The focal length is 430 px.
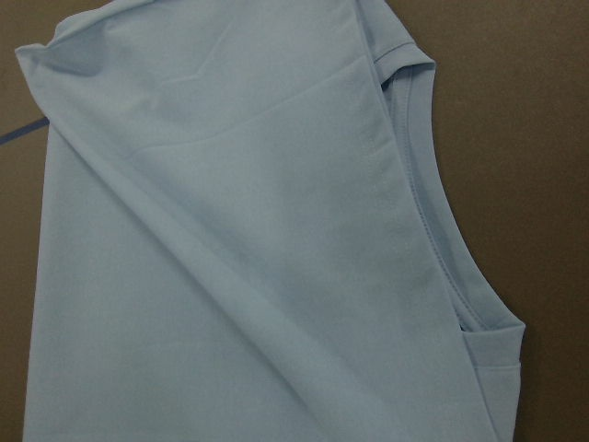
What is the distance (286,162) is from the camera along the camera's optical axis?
0.29m

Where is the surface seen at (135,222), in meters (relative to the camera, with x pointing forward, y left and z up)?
(0.333, 0.125, -0.002)

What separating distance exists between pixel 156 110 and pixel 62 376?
0.22m

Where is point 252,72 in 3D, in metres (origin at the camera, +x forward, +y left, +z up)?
(0.321, 0.033, 0.111)

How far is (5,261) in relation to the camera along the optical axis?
1.262 ft

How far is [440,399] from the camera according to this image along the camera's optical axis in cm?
22.2

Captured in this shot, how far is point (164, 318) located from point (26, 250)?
171 millimetres

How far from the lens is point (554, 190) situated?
0.22 metres

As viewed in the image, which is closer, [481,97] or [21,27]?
[481,97]

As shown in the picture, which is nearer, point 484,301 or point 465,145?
point 484,301

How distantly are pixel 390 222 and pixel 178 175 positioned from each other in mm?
168

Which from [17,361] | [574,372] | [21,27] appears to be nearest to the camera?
[574,372]

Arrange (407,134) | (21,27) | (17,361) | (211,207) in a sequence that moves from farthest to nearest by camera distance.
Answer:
(21,27) → (17,361) → (211,207) → (407,134)

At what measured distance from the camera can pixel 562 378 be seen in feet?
0.67

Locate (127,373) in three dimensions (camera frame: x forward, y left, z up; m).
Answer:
(0.302, 0.120, -0.109)

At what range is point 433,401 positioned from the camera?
0.22 m

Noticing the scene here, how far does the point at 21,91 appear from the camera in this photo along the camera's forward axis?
440mm

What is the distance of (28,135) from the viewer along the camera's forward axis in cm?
41.6

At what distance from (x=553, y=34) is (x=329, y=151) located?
5.68 inches

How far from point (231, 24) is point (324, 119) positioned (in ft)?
0.41

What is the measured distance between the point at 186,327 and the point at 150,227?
0.265ft

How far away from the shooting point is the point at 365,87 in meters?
0.28
